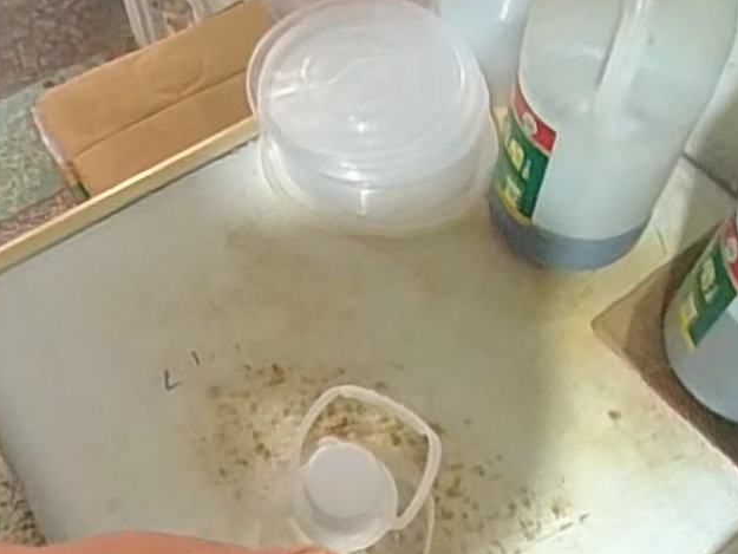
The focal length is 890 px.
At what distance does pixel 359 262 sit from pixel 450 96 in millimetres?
135

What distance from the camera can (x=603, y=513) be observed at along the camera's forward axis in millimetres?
570

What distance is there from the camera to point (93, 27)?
2.137 metres

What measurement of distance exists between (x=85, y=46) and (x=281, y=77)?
64.96 inches

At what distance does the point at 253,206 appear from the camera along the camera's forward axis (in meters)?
0.675

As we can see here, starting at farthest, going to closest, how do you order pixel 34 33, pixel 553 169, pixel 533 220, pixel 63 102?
pixel 34 33 > pixel 63 102 > pixel 533 220 > pixel 553 169

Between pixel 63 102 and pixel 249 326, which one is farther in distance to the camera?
pixel 63 102

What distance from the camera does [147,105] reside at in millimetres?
1162

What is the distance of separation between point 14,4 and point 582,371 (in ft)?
7.606

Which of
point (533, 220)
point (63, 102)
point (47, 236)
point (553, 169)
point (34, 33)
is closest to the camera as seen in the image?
point (553, 169)

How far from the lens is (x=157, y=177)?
69.4 centimetres

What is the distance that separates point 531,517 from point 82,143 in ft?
2.686

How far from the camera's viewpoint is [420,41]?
0.642 meters

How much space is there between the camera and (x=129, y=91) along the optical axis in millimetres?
1163

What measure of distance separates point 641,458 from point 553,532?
0.078m

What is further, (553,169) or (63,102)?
(63,102)

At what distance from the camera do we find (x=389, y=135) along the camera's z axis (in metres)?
0.620

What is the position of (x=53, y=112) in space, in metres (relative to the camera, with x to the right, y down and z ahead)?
(-0.421, -0.219, 1.161)

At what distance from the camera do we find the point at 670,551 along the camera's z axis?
0.561 m

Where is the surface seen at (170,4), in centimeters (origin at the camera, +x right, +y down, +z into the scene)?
(-36.3, -49.9, 159.1)

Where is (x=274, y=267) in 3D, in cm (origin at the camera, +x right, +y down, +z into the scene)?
(-6.9, -0.7, 64.4)

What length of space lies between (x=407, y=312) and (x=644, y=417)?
0.171 metres

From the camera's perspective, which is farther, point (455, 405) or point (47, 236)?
point (47, 236)
